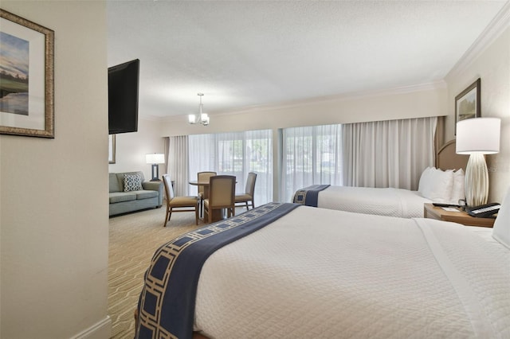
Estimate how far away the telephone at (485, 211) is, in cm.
196.2
